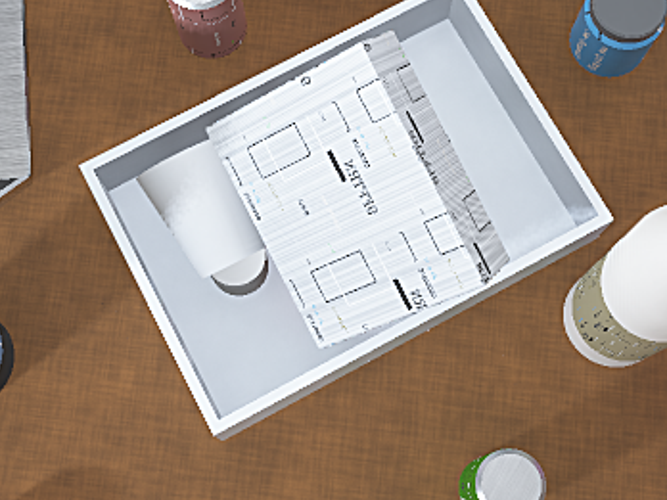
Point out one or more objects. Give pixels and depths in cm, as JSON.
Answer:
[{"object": "bottle", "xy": [660, 284], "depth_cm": 81.1}]

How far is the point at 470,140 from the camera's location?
1.09 m

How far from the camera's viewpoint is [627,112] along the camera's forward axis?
110.4cm

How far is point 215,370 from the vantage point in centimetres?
105.0

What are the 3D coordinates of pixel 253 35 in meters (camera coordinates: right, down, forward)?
(-0.076, -0.206, 1.122)

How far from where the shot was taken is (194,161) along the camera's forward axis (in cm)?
94.9

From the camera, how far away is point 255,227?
97.9 centimetres

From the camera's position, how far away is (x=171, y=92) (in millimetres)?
1109

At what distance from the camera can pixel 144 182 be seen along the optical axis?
38.03 inches

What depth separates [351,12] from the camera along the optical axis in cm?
112.7

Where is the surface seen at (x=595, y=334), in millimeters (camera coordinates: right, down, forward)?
(213, 68, 977)
